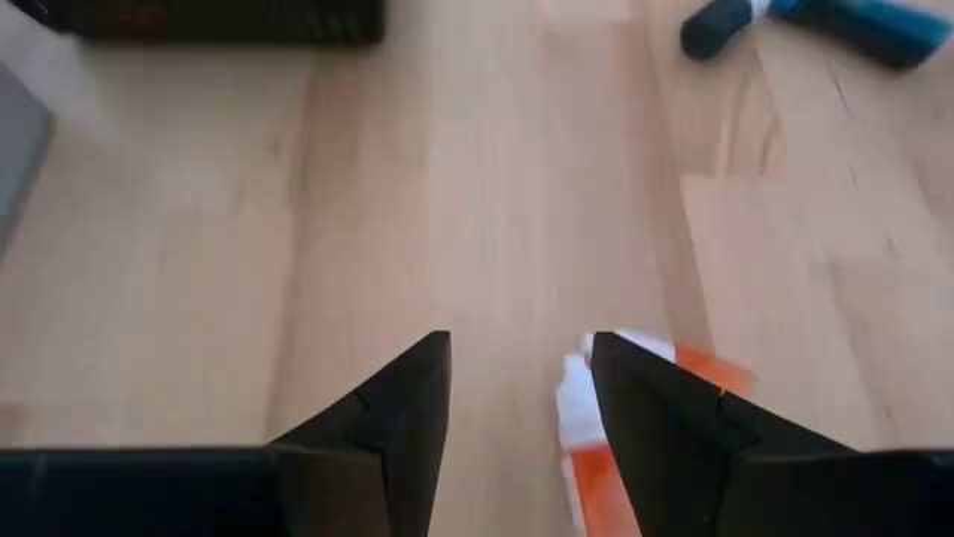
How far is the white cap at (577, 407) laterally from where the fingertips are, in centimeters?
2.0 centimeters to the right

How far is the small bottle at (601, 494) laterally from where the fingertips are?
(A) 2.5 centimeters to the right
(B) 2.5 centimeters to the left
(A)

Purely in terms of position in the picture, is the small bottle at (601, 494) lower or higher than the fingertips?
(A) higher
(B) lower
(B)

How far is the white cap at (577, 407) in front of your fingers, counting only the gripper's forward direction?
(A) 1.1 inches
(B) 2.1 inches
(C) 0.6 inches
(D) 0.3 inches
(A)

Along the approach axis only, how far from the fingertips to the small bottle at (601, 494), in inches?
0.5 inches

